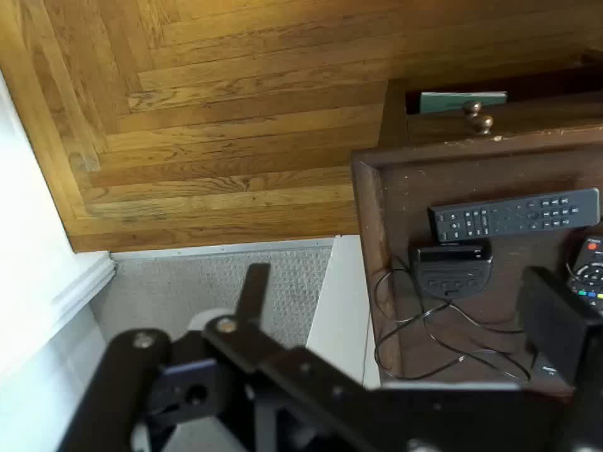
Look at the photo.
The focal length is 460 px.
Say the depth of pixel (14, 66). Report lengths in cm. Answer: Approximately 133.9 cm.
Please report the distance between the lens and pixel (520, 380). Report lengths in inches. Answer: Approximately 25.2 in.
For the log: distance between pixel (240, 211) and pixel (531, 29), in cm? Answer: About 89.0 cm.
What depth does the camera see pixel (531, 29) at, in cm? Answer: It's roughly 104.2 cm from the lens.
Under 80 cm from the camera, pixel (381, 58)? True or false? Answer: false
